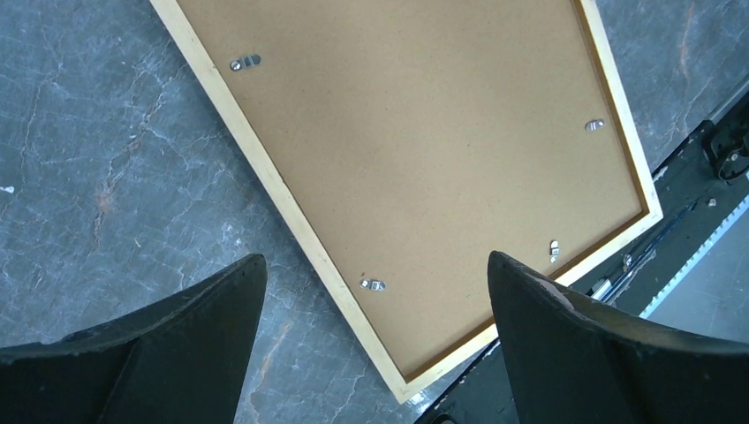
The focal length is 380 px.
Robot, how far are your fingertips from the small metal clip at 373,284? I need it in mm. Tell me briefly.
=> Around 188 mm to the small metal clip at 373,284.
